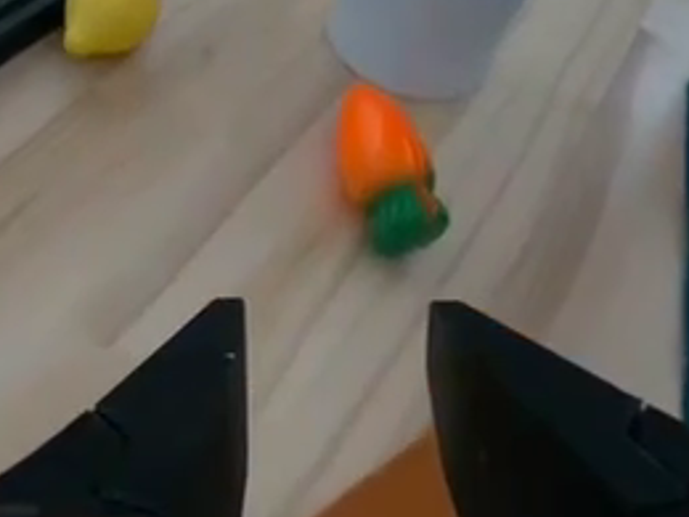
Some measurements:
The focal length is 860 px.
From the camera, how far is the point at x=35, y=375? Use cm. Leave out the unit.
30.8

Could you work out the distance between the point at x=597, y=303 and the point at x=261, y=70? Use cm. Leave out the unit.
20.1

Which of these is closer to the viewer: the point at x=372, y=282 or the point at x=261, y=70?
point at x=372, y=282

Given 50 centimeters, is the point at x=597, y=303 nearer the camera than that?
yes

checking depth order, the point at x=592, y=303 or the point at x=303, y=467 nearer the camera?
point at x=303, y=467

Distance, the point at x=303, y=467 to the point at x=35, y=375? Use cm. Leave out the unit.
10.4

